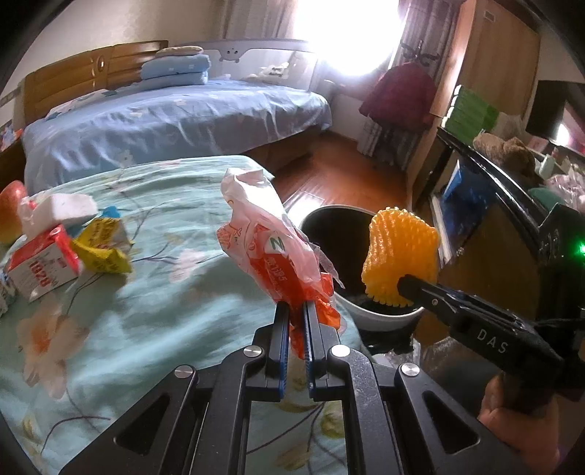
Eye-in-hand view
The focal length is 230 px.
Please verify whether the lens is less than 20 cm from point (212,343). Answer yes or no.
yes
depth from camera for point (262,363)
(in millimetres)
74 mm
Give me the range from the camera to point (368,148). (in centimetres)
205.8 cm
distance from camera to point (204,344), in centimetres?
14.1 cm
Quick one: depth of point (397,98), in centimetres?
147.5 cm
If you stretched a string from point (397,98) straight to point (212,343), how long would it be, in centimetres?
213.2 cm
